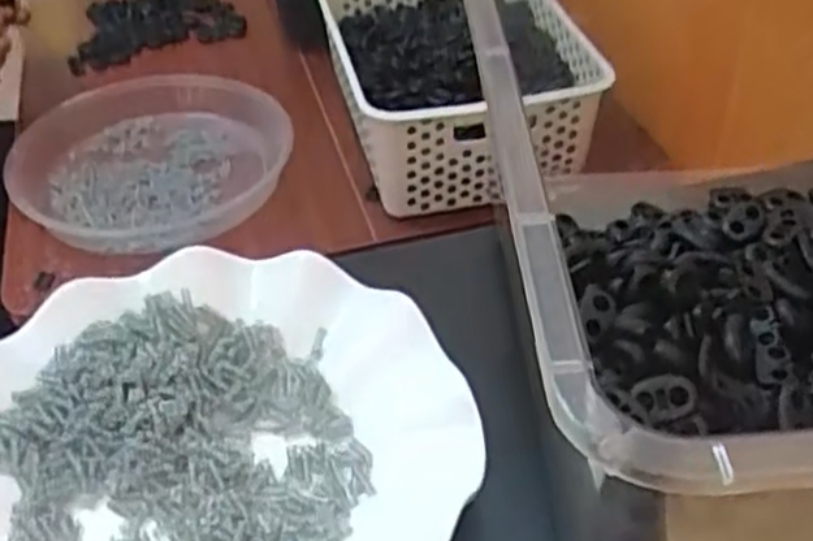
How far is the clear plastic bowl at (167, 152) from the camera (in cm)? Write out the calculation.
Endpoints: (7, 192), (294, 134)
Actual size ≈ 26.2 cm
Apparent size = sqrt((294 - 7)^2 + (192 - 134)^2) = 293 px
Focal length ≈ 920 px
Depth = focal length * actual size / apparent size = 920 * 26.2 / 293 = 82.3 cm
